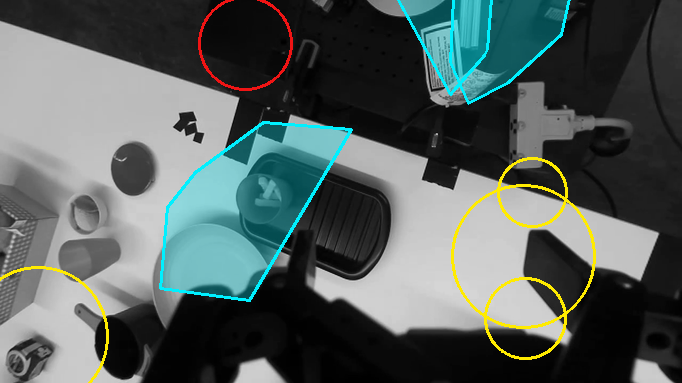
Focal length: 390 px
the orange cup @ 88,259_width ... 6.9 centimetres.
